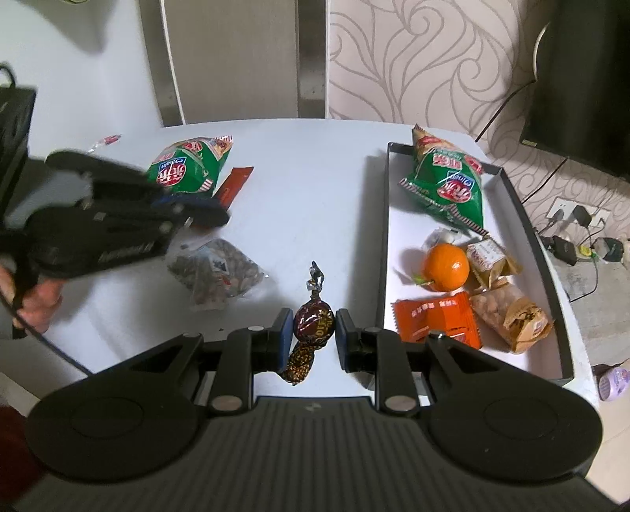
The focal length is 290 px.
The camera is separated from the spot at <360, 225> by 320 mm.
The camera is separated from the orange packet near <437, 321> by 211 mm.
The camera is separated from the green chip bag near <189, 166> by 299 mm.
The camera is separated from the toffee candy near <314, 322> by 141 mm.
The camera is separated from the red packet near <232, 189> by 339 mm.
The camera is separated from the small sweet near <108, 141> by 497 mm.
